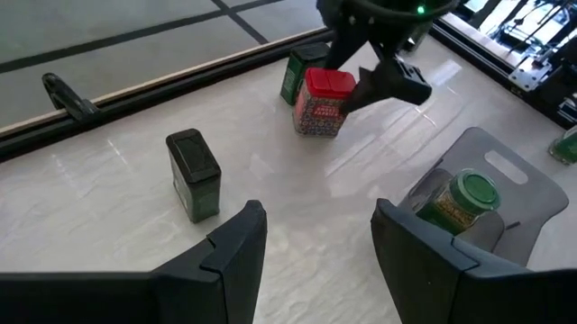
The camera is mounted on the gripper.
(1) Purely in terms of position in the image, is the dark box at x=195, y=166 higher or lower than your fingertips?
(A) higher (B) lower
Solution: A
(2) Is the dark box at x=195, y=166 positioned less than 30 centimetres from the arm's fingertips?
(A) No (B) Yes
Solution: B
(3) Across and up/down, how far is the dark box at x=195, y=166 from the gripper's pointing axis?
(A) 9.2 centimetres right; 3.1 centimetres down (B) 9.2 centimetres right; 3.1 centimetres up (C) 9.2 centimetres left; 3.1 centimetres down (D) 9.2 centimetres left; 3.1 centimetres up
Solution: C
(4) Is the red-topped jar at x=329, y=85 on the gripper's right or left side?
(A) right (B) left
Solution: A
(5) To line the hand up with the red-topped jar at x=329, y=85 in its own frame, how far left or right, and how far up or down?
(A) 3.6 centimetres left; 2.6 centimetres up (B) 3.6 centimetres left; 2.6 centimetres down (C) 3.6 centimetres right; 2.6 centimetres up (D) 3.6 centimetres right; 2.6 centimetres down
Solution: C
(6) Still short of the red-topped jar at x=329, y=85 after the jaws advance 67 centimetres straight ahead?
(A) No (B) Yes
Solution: A
